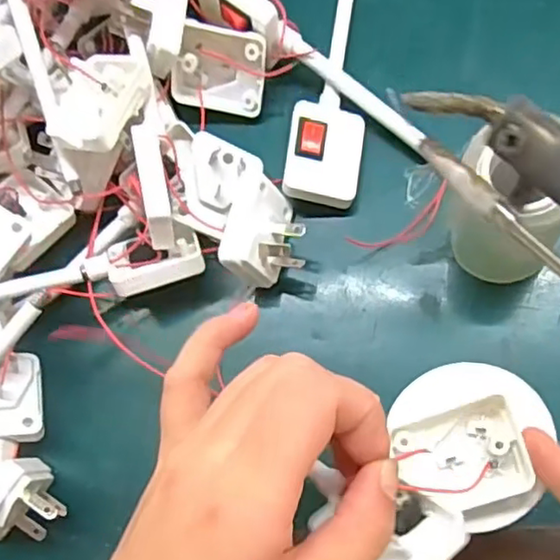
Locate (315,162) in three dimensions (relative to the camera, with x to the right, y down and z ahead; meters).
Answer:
(0.019, -0.055, 0.341)

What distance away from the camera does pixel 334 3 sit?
38.0 centimetres

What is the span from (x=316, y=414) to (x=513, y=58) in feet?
0.876

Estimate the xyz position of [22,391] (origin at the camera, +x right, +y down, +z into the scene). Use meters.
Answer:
(-0.133, 0.061, 0.328)

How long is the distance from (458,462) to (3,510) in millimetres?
219

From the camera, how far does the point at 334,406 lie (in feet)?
0.563

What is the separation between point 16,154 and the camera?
0.356m

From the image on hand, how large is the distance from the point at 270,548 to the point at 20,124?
28.8cm

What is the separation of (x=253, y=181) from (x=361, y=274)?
2.81 inches

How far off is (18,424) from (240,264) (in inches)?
5.58

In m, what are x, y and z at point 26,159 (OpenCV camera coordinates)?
(-0.131, -0.056, 0.359)

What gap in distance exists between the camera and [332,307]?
0.330 m

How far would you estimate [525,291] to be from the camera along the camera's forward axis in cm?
31.0

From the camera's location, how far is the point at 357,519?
0.174m

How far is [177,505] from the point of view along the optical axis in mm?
169

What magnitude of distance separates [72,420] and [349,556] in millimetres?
226

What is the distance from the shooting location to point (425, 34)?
37.1 centimetres

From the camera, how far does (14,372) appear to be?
0.330 metres

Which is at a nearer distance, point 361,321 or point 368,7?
point 361,321

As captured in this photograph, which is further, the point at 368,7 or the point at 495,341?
the point at 368,7
